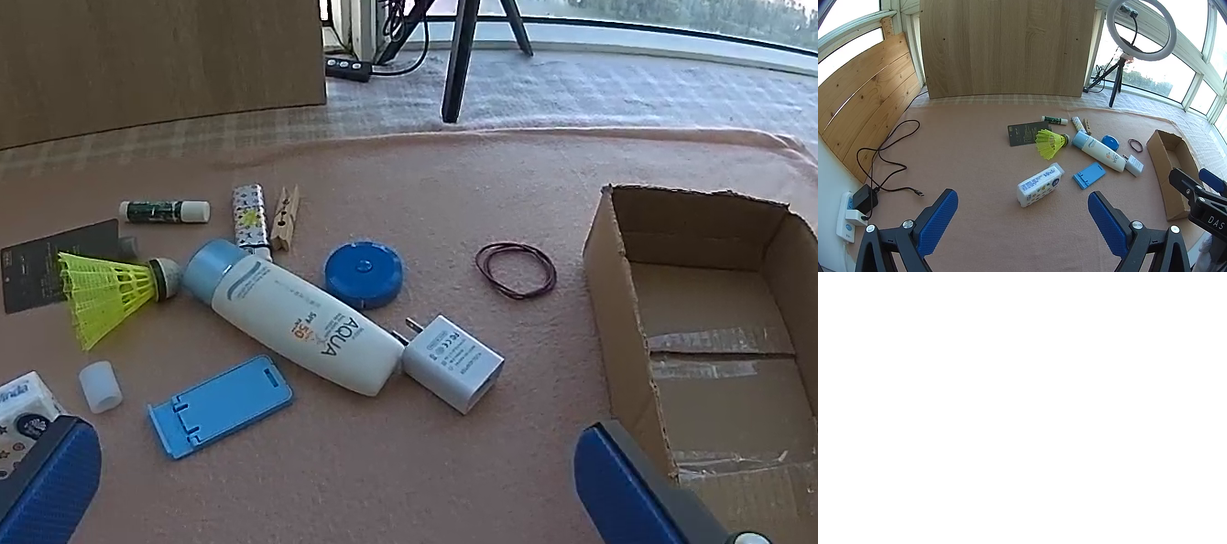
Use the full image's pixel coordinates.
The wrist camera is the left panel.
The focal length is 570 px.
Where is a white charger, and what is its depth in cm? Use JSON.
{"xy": [451, 361], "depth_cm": 29.5}
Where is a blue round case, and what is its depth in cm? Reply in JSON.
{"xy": [362, 273], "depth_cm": 35.6}
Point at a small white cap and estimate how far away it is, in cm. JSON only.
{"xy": [99, 386], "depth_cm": 30.7}
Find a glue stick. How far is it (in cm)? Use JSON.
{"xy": [163, 210], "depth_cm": 40.7}
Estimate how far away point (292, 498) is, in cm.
26.9
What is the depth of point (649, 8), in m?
0.612
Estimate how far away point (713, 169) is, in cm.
44.4
